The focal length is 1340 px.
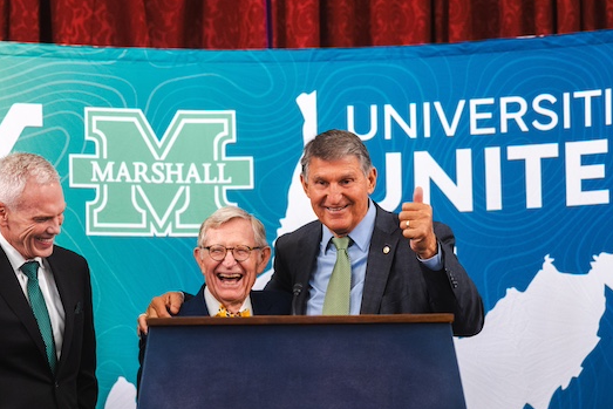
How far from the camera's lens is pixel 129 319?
514cm

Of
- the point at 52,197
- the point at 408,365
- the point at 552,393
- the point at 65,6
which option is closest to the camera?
the point at 408,365

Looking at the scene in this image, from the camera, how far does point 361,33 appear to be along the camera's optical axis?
21.5ft

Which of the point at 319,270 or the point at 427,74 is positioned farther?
the point at 427,74

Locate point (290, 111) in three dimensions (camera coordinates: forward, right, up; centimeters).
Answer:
(527, -6, 36)

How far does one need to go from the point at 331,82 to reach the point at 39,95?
1.14m

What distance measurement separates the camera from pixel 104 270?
5131 mm

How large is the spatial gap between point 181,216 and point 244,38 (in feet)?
4.87

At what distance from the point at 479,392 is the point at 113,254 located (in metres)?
1.50

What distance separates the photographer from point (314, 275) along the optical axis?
401 centimetres

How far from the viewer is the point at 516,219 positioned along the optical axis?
201 inches

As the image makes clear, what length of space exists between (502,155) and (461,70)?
37 cm

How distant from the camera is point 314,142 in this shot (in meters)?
4.00

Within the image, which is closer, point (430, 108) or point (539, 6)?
point (430, 108)

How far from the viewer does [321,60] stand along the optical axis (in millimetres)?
5294

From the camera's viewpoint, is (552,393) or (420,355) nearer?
(420,355)

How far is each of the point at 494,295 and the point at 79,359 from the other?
182cm

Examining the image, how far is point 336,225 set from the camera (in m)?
3.97

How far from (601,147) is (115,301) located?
1934 mm

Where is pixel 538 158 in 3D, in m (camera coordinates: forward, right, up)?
(5.09, 0.88, 0.17)

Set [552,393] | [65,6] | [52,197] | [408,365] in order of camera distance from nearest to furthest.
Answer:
[408,365], [52,197], [552,393], [65,6]

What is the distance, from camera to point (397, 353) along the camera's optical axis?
2.78 meters

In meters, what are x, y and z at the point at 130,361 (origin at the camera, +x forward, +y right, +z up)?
(5.16, -0.68, -0.61)
